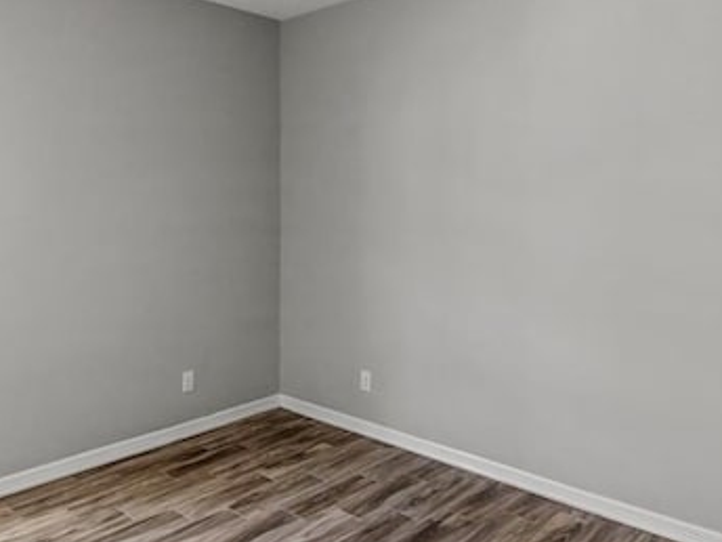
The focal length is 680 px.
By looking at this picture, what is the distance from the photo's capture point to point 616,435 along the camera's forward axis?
3313 mm

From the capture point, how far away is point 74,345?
3.48 metres

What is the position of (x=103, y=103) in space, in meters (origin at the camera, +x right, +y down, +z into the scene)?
(-1.39, -0.90, 3.48)

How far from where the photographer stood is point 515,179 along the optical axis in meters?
3.52

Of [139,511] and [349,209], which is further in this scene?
[349,209]

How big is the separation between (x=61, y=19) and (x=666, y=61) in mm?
2864

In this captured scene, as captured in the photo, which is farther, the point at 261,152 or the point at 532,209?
the point at 261,152

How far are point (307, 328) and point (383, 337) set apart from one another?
0.61 meters

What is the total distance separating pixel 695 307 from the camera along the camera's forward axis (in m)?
3.05

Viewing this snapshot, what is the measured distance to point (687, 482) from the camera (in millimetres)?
3135

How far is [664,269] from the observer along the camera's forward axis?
10.2ft

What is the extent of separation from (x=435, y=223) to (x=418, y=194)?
198 mm

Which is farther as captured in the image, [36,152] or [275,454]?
[275,454]

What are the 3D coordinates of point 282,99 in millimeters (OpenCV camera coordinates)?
(-536, -1158, 4487)

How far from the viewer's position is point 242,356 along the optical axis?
4.43 m

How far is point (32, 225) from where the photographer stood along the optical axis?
3.24 metres

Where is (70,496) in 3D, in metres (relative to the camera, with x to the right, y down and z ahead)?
(-1.41, 1.09, 3.28)

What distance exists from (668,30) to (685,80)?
0.23 m

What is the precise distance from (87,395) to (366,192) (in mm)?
1962

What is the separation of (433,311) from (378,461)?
0.87 m

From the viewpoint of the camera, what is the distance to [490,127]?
3.58 meters
